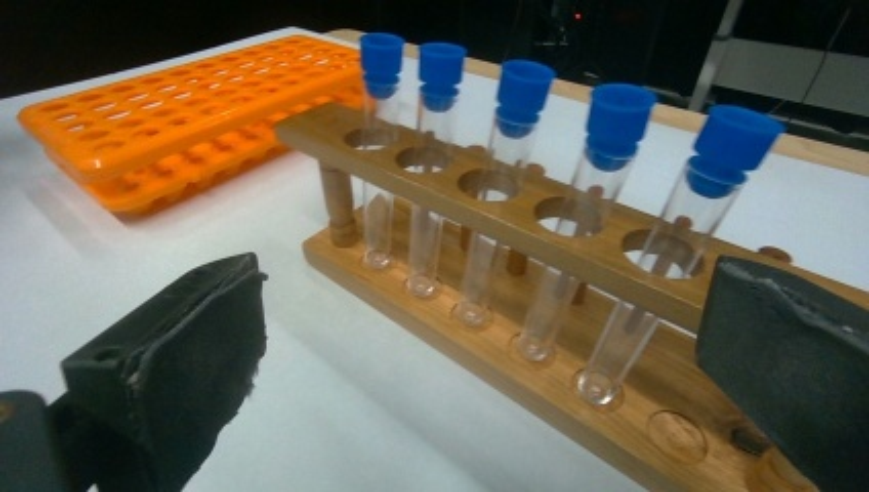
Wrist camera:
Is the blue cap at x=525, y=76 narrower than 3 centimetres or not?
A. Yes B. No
A
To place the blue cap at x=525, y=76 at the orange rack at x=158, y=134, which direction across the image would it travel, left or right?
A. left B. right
A
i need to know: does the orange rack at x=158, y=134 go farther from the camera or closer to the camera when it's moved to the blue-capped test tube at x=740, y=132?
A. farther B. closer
B
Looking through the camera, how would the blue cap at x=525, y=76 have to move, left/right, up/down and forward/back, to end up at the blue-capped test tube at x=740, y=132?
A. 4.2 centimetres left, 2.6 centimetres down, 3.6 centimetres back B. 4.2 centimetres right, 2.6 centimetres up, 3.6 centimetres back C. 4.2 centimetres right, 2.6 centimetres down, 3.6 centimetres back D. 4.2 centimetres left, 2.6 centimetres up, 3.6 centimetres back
C
